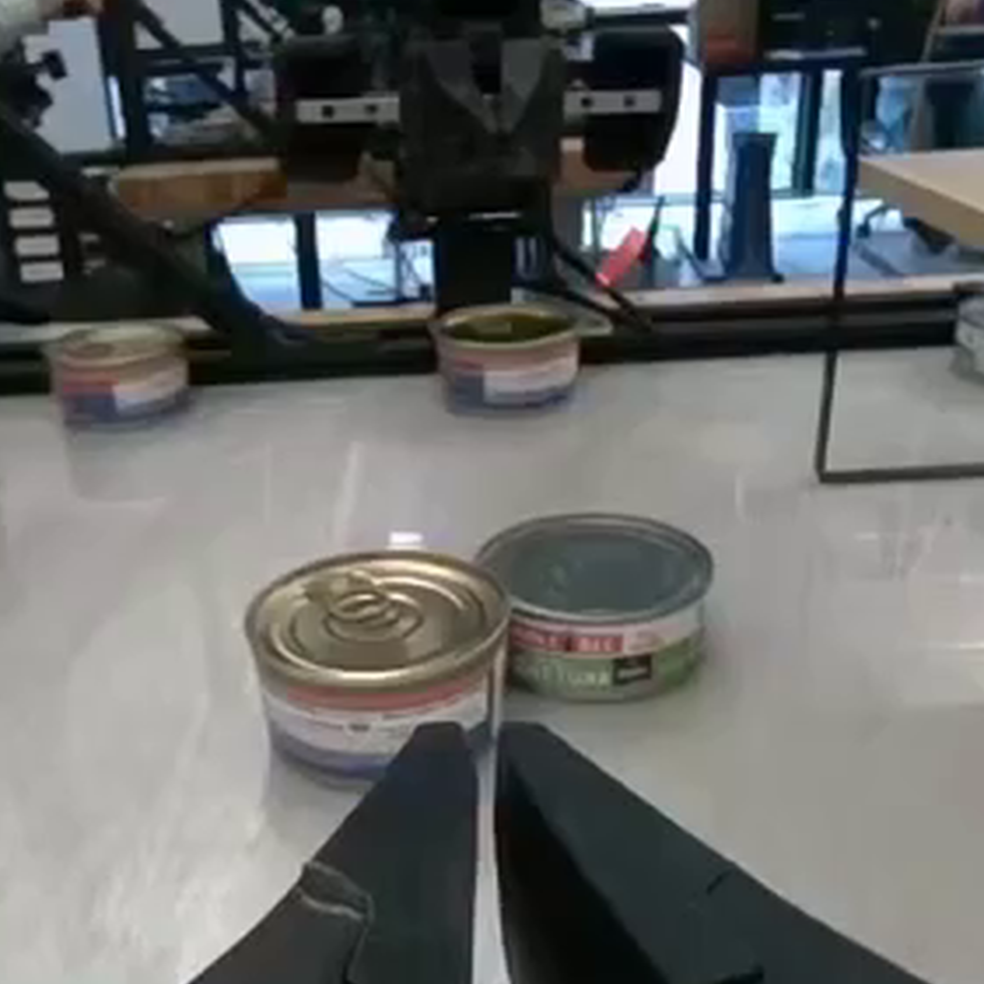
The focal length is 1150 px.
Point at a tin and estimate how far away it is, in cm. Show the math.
Location: (113, 365)
Edge pixels: (52, 383), (188, 366)
Size in the image = sqrt((188 - 52)^2 + (383 - 366)^2) = 137 px
Real size ≈ 8.2 cm
Distance from the camera = focal length * real size / size in the image = 1150 * 8.2 / 137 = 68.8 cm
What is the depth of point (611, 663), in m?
0.401
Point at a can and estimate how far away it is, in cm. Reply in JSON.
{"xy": [604, 576], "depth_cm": 41.7}
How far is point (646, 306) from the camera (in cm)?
76.6
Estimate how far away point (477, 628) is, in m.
0.369
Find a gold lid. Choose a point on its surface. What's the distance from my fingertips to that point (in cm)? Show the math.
Where the fingertips would meet: pixel (511, 791), depth ≈ 10.9 cm
Gold lid: pixel (379, 618), depth ≈ 37.9 cm
Ahead = object depth - fingertip depth = 37.9 - 10.9 = 27.0 cm
Right of the fingertips ≈ -1.7 cm
Down from the fingertips ≈ -1.2 cm
Distance = sqrt(ahead^2 + right^2 + down^2) = sqrt(27.0^2 + (-1.7)^2 + (-1.2)^2) = 27.1 cm
